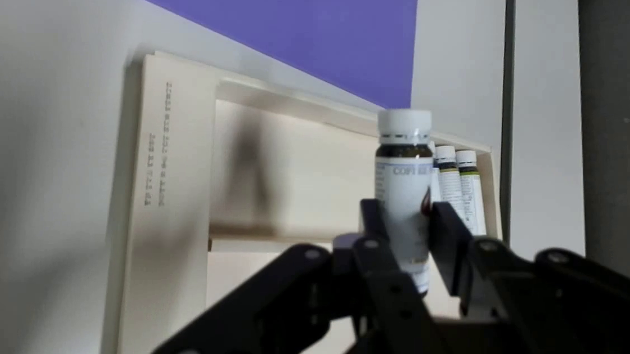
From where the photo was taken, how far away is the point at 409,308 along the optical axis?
90 mm

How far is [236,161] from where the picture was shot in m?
0.249

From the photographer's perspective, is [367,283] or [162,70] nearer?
[367,283]

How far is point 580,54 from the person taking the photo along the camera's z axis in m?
0.552

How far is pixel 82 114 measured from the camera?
0.213 metres

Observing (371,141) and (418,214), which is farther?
(371,141)

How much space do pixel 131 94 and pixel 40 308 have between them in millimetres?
113

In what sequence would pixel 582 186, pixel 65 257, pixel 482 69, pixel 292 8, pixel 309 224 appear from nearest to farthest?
pixel 65 257
pixel 309 224
pixel 292 8
pixel 482 69
pixel 582 186

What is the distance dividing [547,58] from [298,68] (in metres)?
0.366

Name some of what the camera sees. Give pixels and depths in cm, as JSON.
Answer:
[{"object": "bottle", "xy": [403, 203], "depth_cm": 16.0}, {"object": "wooden box", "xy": [186, 147], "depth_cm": 20.7}, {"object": "purple mat", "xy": [309, 30], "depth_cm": 30.3}, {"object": "thin divider", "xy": [264, 244], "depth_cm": 22.6}, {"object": "white cap", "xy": [405, 126], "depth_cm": 16.1}]

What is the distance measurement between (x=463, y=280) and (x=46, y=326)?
0.595 feet

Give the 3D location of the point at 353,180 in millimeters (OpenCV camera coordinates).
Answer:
(28, 3, 295)

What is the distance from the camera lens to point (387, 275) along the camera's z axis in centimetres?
10.3

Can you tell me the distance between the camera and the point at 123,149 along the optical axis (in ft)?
0.723

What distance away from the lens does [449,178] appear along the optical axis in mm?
336

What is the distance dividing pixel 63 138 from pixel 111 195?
1.38 inches

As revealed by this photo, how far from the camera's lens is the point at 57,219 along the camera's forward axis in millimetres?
199

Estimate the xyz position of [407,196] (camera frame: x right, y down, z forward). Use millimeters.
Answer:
(36, 8, 159)
